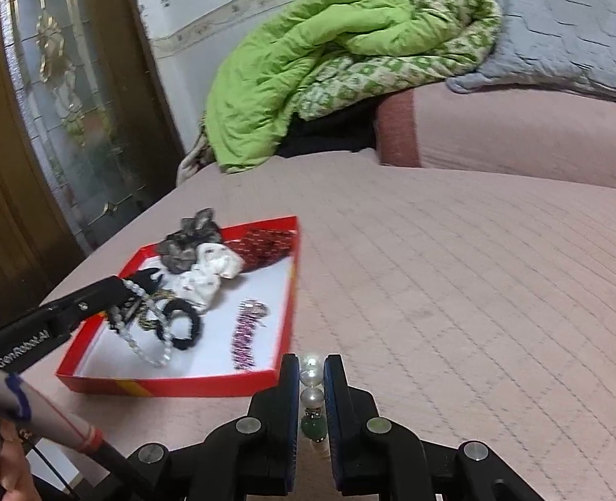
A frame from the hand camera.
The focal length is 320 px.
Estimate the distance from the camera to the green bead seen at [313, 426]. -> 11.1 centimetres
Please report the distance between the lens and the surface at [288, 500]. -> 15.5 centimetres
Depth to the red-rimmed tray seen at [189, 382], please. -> 22.0 centimetres
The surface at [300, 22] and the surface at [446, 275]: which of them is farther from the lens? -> the surface at [300, 22]
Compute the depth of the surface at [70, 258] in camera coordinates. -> 83.2 centimetres
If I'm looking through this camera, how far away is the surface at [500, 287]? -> 28.4 centimetres
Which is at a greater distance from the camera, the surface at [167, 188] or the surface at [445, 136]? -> the surface at [167, 188]
